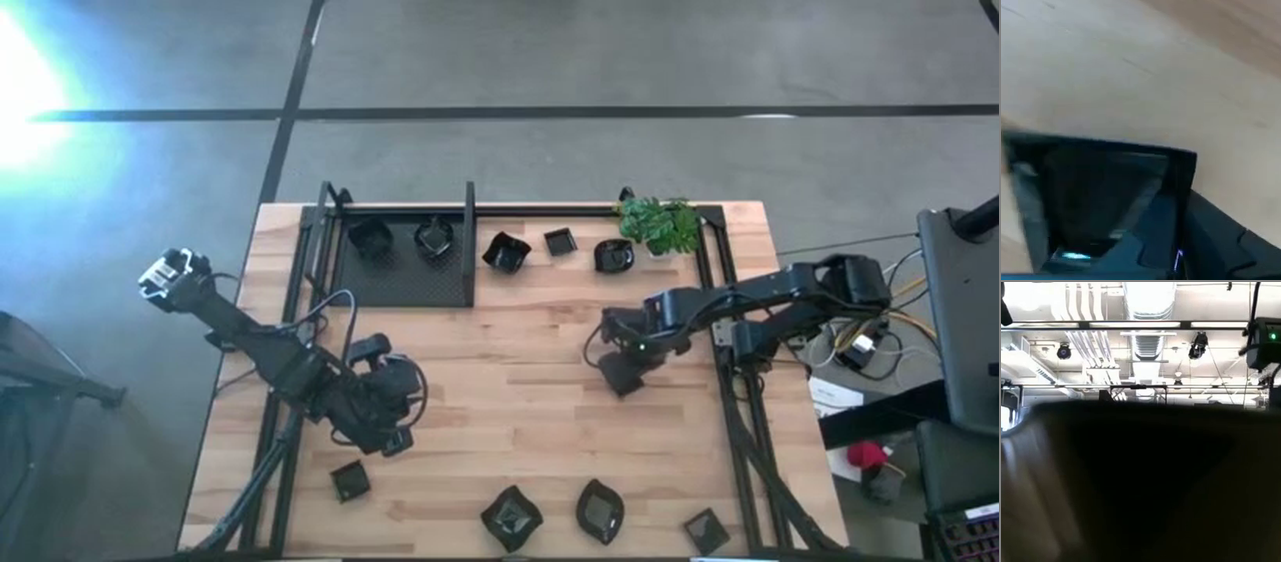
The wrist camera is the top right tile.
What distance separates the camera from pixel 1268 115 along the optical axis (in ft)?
0.33

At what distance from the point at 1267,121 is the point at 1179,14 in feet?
0.14

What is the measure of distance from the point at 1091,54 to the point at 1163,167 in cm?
4.3

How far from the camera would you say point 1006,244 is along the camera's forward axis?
0.483 ft

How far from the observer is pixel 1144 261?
61mm

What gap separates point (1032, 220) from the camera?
13.3 cm

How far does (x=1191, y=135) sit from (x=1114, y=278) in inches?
3.06

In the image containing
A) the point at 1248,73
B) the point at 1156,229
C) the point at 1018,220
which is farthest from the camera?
the point at 1018,220

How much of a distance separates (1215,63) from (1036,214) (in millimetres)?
89

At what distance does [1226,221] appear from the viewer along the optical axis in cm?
7.9

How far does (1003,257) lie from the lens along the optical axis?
151 mm

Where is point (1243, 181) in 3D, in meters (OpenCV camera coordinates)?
(0.035, 0.014, 0.111)

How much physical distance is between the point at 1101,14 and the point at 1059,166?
0.181 feet

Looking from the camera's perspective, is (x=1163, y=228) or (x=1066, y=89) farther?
(x=1066, y=89)

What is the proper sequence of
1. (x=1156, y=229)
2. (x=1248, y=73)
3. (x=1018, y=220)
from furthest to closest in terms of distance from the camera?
(x=1018, y=220), (x=1248, y=73), (x=1156, y=229)

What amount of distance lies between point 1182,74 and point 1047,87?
4.5 cm

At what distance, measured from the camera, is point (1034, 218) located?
132mm

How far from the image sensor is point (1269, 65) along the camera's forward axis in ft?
0.31

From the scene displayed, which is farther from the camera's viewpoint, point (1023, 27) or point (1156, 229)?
point (1023, 27)

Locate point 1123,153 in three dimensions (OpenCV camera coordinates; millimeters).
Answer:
(-6, 5, 114)

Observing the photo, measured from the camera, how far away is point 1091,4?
0.10m

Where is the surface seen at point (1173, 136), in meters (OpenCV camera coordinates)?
(0.011, -0.001, 0.109)

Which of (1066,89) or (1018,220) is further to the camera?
(1018,220)
